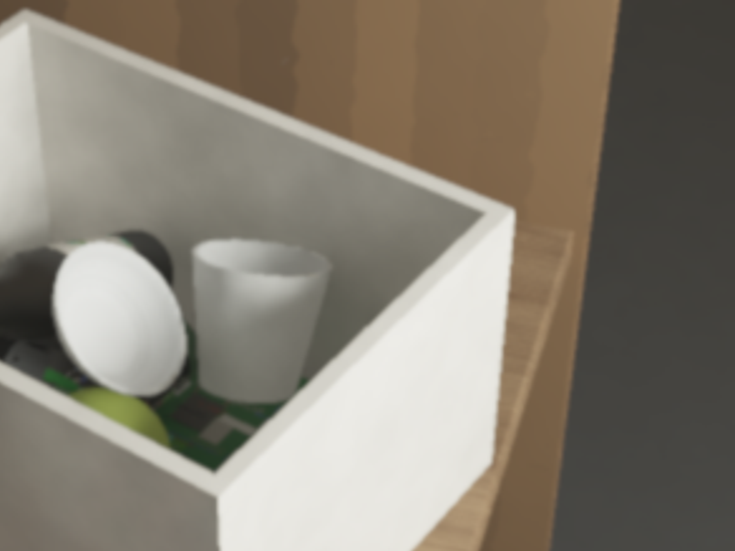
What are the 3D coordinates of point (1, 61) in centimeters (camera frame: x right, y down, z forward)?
(-25.6, -15.0, 136.1)

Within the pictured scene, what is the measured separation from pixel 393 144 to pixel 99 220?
9.82 inches

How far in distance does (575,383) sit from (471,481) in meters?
1.05

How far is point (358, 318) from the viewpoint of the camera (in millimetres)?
1335

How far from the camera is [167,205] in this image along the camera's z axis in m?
1.39

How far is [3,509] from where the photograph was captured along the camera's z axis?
1.16 m

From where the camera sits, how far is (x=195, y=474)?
40.67 inches

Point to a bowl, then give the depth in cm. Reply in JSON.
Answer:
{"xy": [119, 320], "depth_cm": 122.3}

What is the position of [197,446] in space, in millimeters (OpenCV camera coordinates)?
(-115, 116, 1316)

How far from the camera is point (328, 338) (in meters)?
1.36

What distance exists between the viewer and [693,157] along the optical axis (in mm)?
2730

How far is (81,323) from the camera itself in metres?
1.20

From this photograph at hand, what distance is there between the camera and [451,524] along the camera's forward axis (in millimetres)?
1309
